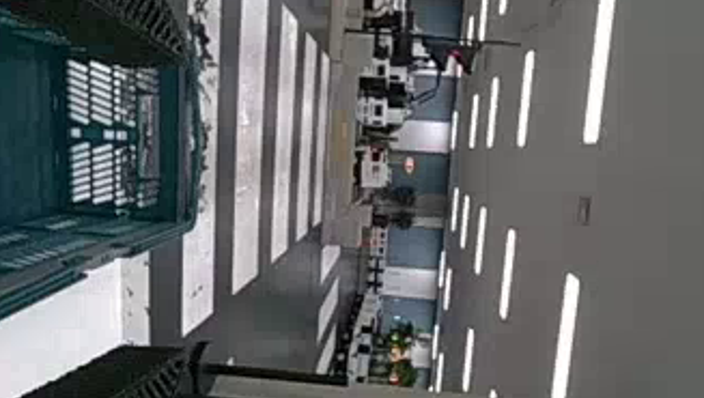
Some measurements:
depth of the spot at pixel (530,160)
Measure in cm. 579.3 centimetres
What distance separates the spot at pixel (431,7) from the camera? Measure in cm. 1405.0 centimetres
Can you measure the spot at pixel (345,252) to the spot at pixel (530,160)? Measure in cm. 494.8 centimetres
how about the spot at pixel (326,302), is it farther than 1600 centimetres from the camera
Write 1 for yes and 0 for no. 0
